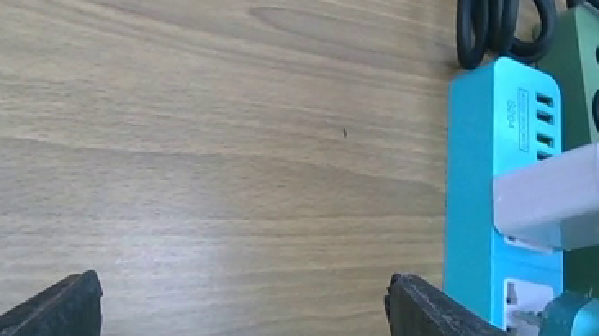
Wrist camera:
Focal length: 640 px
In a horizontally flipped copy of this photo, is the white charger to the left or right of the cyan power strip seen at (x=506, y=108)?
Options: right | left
left
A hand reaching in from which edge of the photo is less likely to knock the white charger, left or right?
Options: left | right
left
